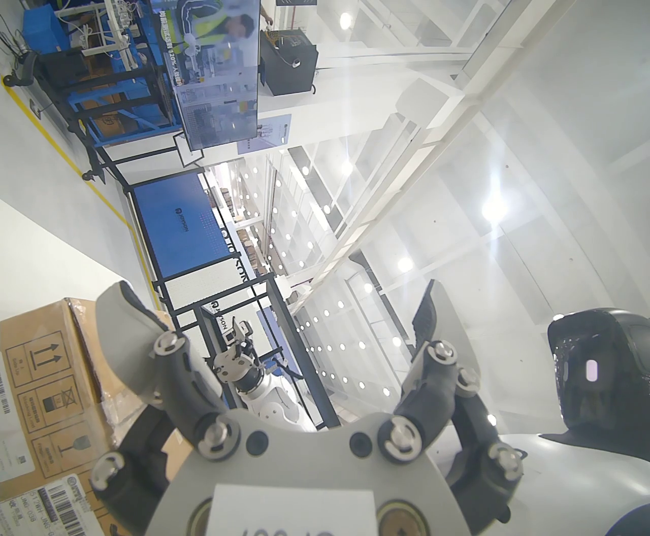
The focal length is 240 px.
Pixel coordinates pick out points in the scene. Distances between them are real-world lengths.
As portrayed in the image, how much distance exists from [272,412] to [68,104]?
2.880 m

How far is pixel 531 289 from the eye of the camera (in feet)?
16.461

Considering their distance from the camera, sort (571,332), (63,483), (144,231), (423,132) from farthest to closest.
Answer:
(423,132) > (144,231) > (571,332) > (63,483)

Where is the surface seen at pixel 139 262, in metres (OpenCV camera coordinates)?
(-2.087, -0.126, 2.906)

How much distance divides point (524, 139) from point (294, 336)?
6200mm

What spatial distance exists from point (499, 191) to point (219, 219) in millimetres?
5792

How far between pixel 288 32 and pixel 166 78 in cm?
194.5

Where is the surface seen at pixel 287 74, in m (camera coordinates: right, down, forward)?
(-0.311, -2.617, 3.113)

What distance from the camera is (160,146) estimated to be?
114.69 inches

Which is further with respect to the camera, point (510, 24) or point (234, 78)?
point (510, 24)

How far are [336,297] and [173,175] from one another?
5.744 metres

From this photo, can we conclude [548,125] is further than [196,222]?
Yes

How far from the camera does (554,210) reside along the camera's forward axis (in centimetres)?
447.2

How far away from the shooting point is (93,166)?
7.329ft

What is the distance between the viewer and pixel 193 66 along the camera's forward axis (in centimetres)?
193.9

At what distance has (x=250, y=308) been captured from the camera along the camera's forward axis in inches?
128.65

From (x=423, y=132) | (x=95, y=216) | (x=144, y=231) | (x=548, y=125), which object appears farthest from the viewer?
(x=423, y=132)

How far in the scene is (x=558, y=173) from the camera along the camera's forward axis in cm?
416.5

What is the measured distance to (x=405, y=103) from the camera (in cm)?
440.5

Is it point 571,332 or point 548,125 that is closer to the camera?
point 571,332

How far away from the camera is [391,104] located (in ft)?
14.309

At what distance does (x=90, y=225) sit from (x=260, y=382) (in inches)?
95.66

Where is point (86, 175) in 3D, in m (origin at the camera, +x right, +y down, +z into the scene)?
(-2.066, -0.889, 2.105)
